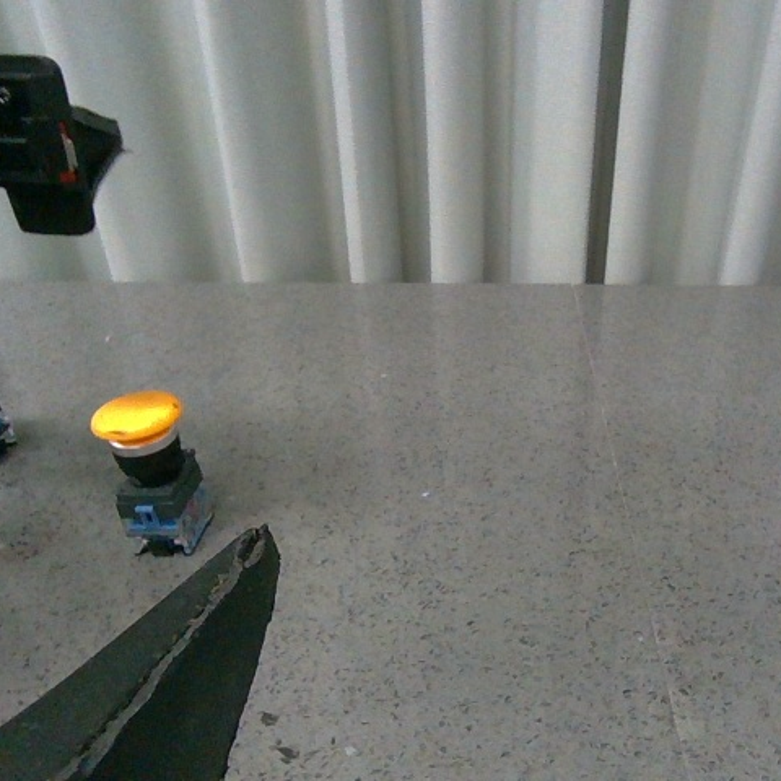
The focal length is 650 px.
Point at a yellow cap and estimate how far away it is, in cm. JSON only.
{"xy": [134, 418], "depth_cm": 29.2}
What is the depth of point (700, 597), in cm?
30.2
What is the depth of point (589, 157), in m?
0.613
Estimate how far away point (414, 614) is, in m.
0.295
